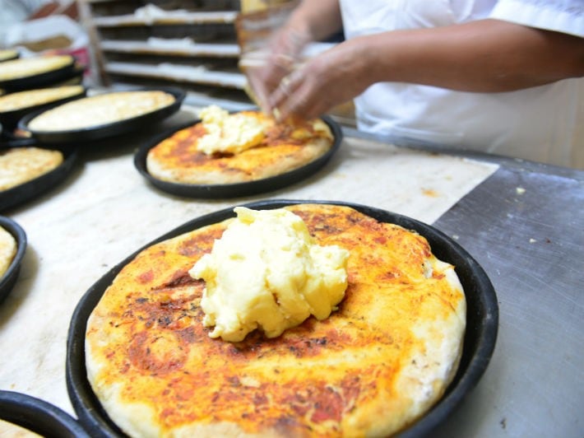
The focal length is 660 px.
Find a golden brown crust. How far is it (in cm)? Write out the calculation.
Position in the image: (240, 164)
Edge pixels: (146, 167), (332, 141)
Span in the image = sqrt((332 - 146)^2 + (167 - 141)^2) = 188 px
Actual span: about 26.2 cm
Distance from the camera = focal length * actual span / span in the image = 660 * 26.2 / 188 = 92.0 cm
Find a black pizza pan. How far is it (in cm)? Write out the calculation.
Position in the image: (234, 187)
Edge pixels: (144, 177), (325, 164)
Span in the image = sqrt((325 - 144)^2 + (177 - 164)^2) = 181 px
Actual span: about 24.4 cm
Distance from the camera = focal length * actual span / span in the image = 660 * 24.4 / 181 = 89.0 cm
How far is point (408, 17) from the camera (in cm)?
94.4
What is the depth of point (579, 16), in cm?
74.7
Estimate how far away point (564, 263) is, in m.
0.71
